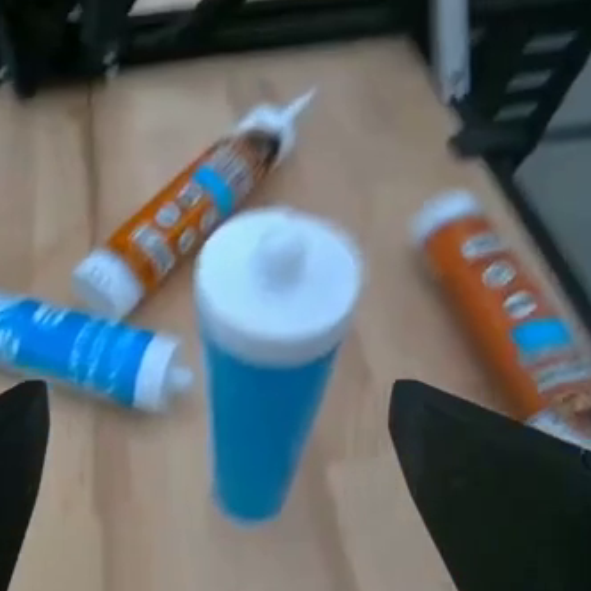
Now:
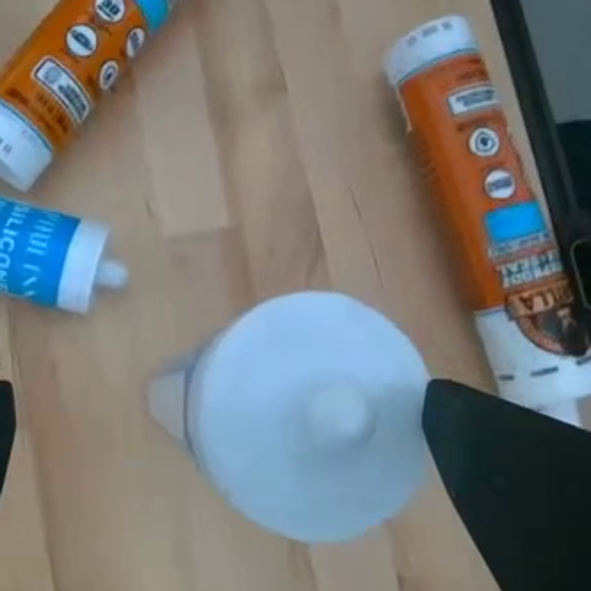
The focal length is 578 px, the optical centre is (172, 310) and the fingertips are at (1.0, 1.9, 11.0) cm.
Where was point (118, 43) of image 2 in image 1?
[194, 220]
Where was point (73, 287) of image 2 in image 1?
[147, 382]
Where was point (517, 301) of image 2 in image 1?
[558, 406]
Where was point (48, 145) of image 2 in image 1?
[140, 284]
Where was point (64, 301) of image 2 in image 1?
[139, 396]
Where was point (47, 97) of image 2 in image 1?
[140, 250]
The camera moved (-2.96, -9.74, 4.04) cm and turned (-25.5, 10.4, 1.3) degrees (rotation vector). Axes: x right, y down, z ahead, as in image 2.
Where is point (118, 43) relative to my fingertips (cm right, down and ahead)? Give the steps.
Match in image 1: (194, 220)
Lens distortion: small
Without the rotation = (194, 220) rotated by (25.5, -10.4, -1.3) degrees = (75, -88)
Parallax in y = -88 − 43 = -131 px
Pixels from centre = -88 − 310 = -398 px
Depth = (focal length × move down − pixels from centre × move ahead) ÷ parallax = (578 × (-9.74) − (-398) × 4.04) ÷ (-131) = (-5629.72 − (-1607.92)) ÷ (-131) = -4021.8 ÷ (-131) = 30.7 cm
Right of the camera = (x − centre x) × depth ÷ focal length = (118 − 172) × 30.7 ÷ 578 = -2.9 cm
Down from the camera = (y − centre y) × depth ÷ focal length = (43 − 310) × 30.7 ÷ 578 = -14.2 cm
Offset = (right, down, depth) − fingertips = (-2.9, -14.2, 30.7) − (1.0, 1.9, 11.0) = (-3.9, -16.1, 19.7) cm
If I closed now, would that point be between the fingertips? no
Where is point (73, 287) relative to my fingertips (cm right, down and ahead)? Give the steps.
Match in image 1: (147, 382)
Lens distortion: small
Without the rotation = (147, 382) rotated by (25.5, -10.4, -1.3) degrees = (33, 117)
Parallax in y = 117 − 287 = -170 px
Pixels from centre = 117 − 310 = -193 px
Depth = (focal length × move down − pixels from centre × move ahead) ÷ parallax = (578 × (-9.74) − (-193) × 4.04) ÷ (-170) = (-5629.72 − (-779.72)) ÷ (-170) = -4850 ÷ (-170) = 28.5 cm
Right of the camera = (x − centre x) × depth ÷ focal length = (73 − 172) × 28.5 ÷ 578 = -4.9 cm
Down from the camera = (y − centre y) × depth ÷ focal length = (287 − 310) × 28.5 ÷ 578 = -1.1 cm
Offset = (right, down, depth) − fingertips = (-4.9, -1.1, 28.5) − (1.0, 1.9, 11.0) = (-5.9, -3.0, 17.5) cm
If I closed now, would that point be between the fingertips? no
